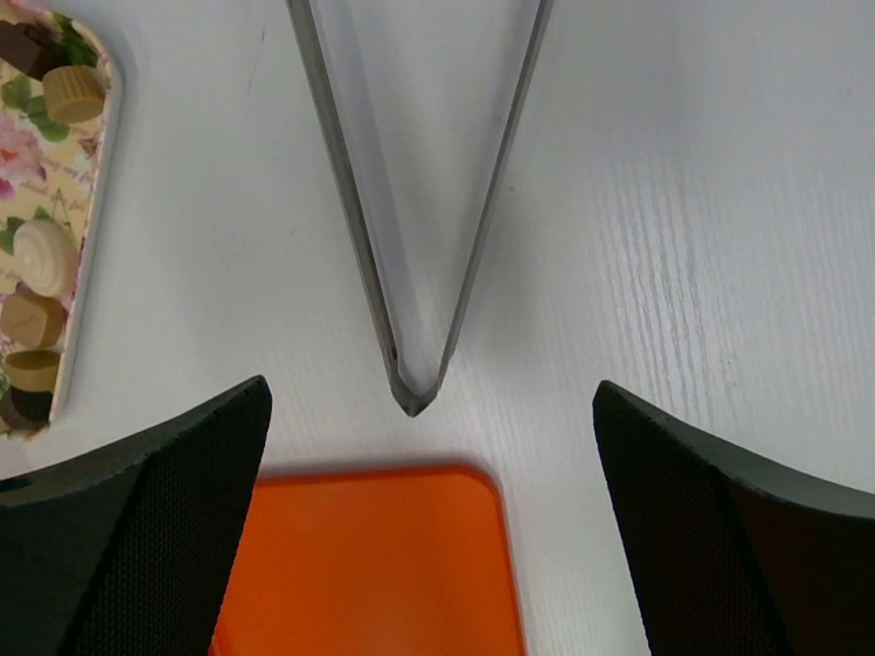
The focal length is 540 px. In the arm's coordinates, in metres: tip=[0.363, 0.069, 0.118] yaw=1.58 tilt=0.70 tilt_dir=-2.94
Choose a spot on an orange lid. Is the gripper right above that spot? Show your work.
Orange lid: at (372, 563)
Where the gripper would land: (468, 325)
Gap right in the picture ≈ -0.048 m
Gap up in the picture ≈ -0.130 m
Picture right, in the arm's axes = (cos(yaw), sin(yaw)) = (cos(1.58), sin(1.58)) = (-0.009, 1.000)
Picture up, in the arm's axes = (-sin(yaw), cos(yaw)) = (-1.000, -0.009)
Move = gap right × picture right + gap up × picture up = -0.048 × (-0.009, 1.000) + (-0.130) × (-1.000, -0.009) = (0.130, -0.047) m
Goal = tip + move = (0.363, 0.069) + (0.130, -0.047) = (0.493, 0.022) m
Length of the move = √(0.130² + (-0.047)²) = 0.138 m
Lined up (within 0.02 m)? 0.138 ≥ 0.02, so no
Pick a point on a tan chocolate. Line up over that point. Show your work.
Tan chocolate: at (32, 317)
Where the gripper would land: (468, 325)
Gap right in the picture ≈ -0.215 m
Gap up in the picture ≈ -0.001 m
Picture right, in the arm's axes = (cos(yaw), sin(yaw)) = (cos(1.58), sin(1.58)) = (-0.009, 1.000)
Picture up, in the arm's axes = (-sin(yaw), cos(yaw)) = (-1.000, -0.009)
Move = gap right × picture right + gap up × picture up = -0.215 × (-0.009, 1.000) + (-0.001) × (-1.000, -0.009) = (0.003, -0.215) m
Goal = tip + move = (0.363, 0.069) + (0.003, -0.215) = (0.366, -0.146) m
Length of the move = √(0.003² + (-0.215)²) = 0.215 m
Lined up already (within 0.02 m)? 0.215 ≥ 0.02, so no
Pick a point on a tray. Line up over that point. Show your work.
Tray: at (52, 163)
Where the gripper would land: (468, 325)
Gap right in the picture ≈ -0.199 m
Gap up in the picture ≈ 0.074 m
Picture right, in the arm's axes = (cos(yaw), sin(yaw)) = (cos(1.58), sin(1.58)) = (-0.009, 1.000)
Picture up, in the arm's axes = (-sin(yaw), cos(yaw)) = (-1.000, -0.009)
Move = gap right × picture right + gap up × picture up = -0.199 × (-0.009, 1.000) + 0.074 × (-1.000, -0.009) = (-0.072, -0.200) m
Goal = tip + move = (0.363, 0.069) + (-0.072, -0.200) = (0.291, -0.131) m
Length of the move = √((-0.072)² + (-0.200)²) = 0.213 m
Lined up already (within 0.02 m)? 0.213 ≥ 0.02, so no
